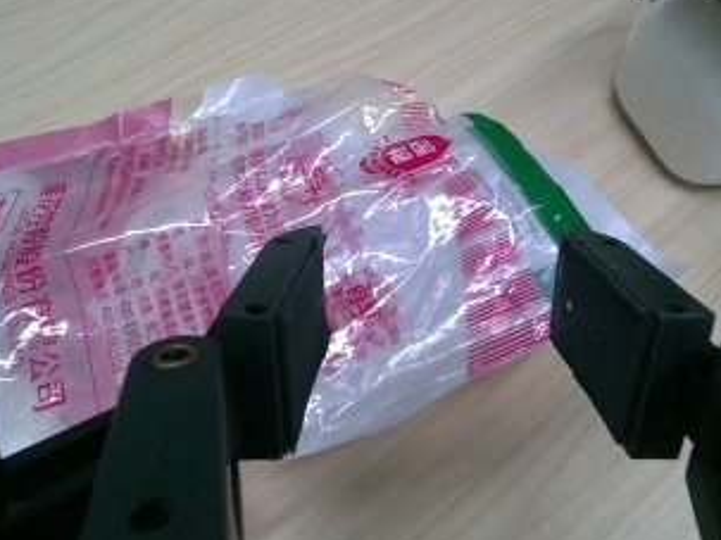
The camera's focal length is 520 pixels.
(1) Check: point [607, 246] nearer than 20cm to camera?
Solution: Yes.
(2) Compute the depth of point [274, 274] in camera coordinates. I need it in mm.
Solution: Estimated at 85mm.
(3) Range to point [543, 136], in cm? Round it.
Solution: Depth: 21cm.
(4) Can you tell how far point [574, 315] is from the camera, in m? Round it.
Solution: The camera is 0.09m from point [574, 315].
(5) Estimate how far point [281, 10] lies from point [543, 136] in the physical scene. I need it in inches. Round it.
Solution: About 6in.
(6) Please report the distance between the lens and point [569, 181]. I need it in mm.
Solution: Roughly 150mm from the viewpoint.
